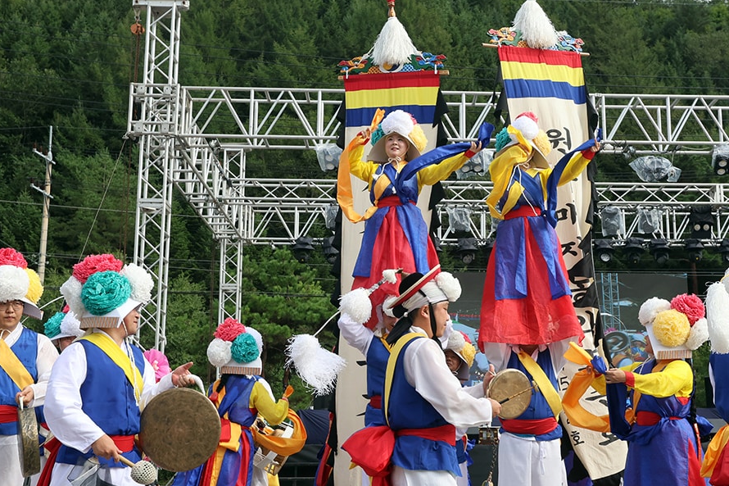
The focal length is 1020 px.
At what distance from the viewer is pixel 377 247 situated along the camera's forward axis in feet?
23.0

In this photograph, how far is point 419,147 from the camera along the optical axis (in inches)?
296

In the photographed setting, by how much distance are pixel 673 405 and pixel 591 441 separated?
161 cm

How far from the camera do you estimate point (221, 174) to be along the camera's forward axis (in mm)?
18144

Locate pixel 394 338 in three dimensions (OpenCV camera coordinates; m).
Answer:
(0.13, 0.41, 4.33)

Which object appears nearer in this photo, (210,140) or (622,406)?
(622,406)

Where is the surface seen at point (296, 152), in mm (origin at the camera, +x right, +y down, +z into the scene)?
(-2533, -3361, 38560)

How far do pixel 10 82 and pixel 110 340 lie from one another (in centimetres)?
3414

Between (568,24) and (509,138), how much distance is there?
3589 centimetres

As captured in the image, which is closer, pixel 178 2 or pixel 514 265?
pixel 514 265

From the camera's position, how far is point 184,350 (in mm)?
30771

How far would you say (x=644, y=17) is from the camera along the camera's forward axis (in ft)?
142

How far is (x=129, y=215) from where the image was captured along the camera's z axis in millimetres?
33802

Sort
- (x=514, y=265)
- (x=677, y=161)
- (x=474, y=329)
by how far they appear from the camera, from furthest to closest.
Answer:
(x=677, y=161), (x=474, y=329), (x=514, y=265)

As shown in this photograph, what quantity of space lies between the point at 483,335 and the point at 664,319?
1.42 m

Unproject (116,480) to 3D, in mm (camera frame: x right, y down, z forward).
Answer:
(-1031, 992, 4347)

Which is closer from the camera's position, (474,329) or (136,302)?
(136,302)

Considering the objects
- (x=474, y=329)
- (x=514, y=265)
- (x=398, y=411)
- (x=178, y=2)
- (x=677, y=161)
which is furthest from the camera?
(x=677, y=161)

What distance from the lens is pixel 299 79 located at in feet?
123

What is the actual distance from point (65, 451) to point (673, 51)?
40148 mm

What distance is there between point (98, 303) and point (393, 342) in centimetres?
127

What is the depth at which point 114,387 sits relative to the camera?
438 centimetres

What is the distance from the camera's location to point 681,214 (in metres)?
21.5
